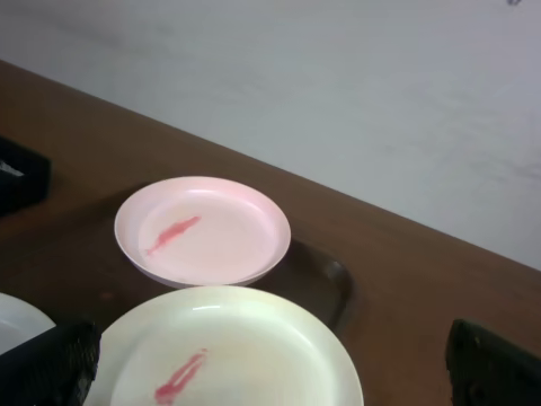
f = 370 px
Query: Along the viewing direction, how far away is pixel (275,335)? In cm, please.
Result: about 31.5 centimetres
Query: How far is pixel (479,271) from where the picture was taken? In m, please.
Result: about 0.501 metres
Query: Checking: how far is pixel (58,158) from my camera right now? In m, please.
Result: about 0.513 metres
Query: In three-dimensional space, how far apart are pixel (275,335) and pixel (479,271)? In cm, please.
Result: about 33.9 centimetres
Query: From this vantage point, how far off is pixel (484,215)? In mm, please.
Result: about 545 millimetres
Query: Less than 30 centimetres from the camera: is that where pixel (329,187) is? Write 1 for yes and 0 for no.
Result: 0
